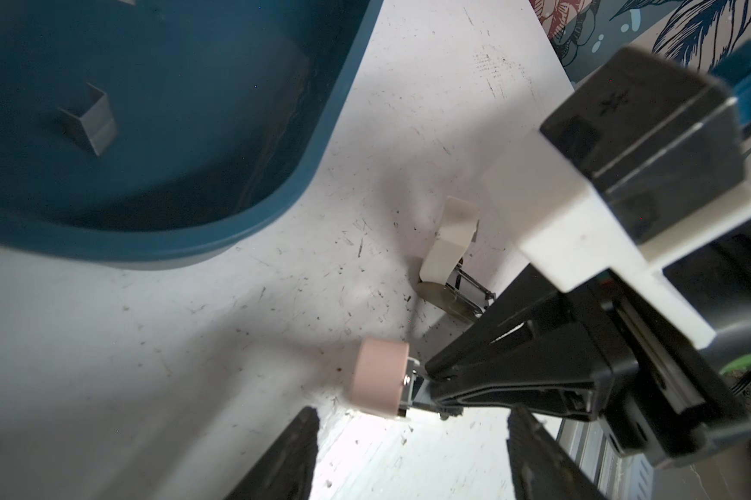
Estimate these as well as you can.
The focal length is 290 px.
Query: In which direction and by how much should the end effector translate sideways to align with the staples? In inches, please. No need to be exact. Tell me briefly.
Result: Around 4 in left.
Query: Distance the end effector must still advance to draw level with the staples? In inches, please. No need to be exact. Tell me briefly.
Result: Estimated 2 in.
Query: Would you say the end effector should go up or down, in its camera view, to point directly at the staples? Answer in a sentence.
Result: Move the hand up.
